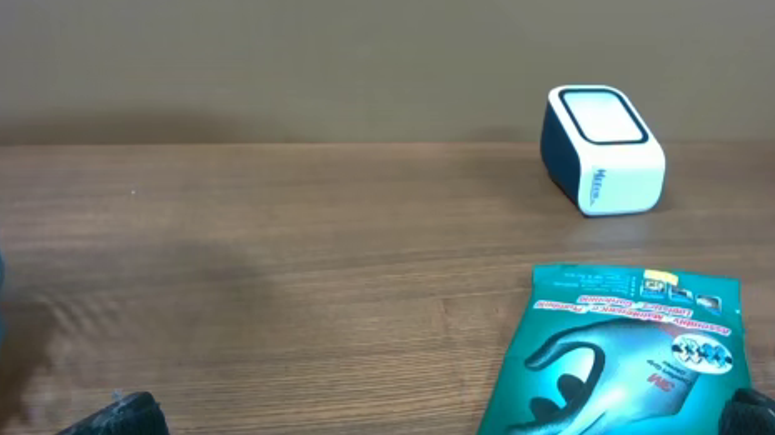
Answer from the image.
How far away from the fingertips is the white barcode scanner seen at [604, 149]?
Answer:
17.0 in away.
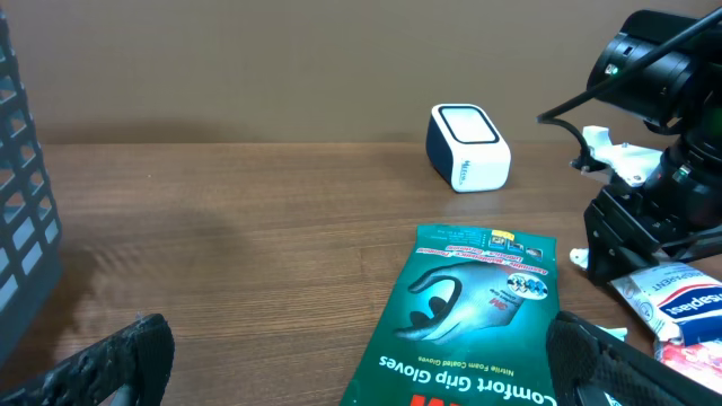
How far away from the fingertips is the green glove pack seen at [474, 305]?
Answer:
8.6 in away.
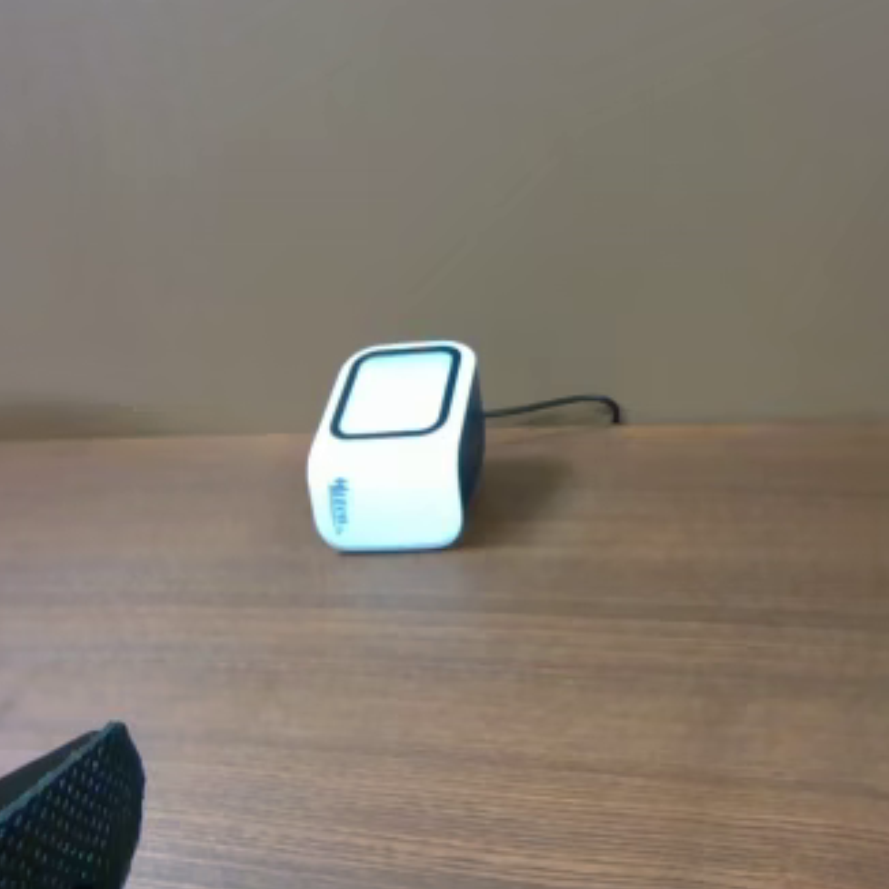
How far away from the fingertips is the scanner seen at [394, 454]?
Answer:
16.4 in away.
